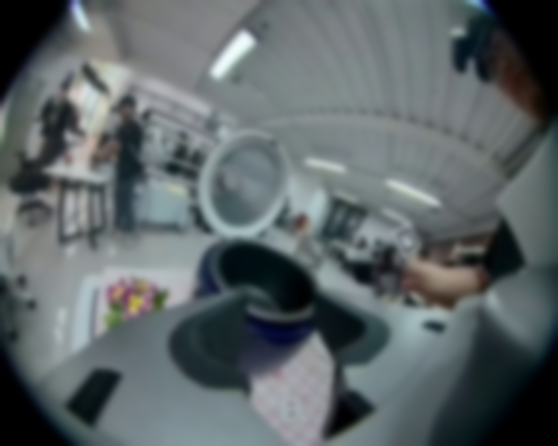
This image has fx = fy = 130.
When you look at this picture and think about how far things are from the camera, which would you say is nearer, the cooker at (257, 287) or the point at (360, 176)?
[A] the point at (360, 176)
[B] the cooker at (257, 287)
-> B
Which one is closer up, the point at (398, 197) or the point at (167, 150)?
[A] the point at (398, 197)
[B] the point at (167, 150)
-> B
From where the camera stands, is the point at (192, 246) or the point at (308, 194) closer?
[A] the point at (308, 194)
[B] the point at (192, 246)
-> B
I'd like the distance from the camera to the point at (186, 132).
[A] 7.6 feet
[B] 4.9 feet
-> A
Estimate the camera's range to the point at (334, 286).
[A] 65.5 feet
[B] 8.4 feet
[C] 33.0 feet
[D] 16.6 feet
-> B
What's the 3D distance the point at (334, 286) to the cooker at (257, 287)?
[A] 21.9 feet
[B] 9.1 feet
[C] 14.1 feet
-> B
